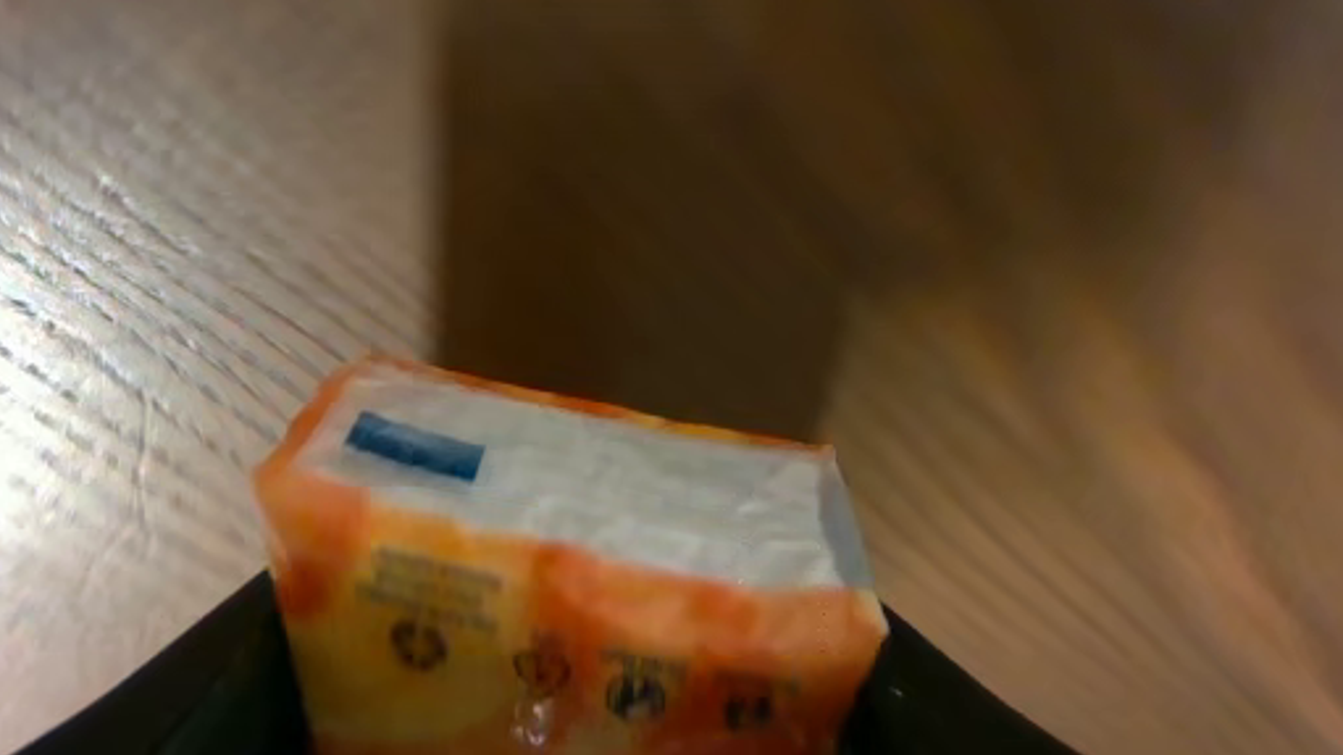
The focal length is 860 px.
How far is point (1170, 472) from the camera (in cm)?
15.7
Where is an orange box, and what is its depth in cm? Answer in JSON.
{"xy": [576, 580], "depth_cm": 6.7}
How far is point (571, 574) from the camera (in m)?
0.07
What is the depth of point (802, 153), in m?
0.12
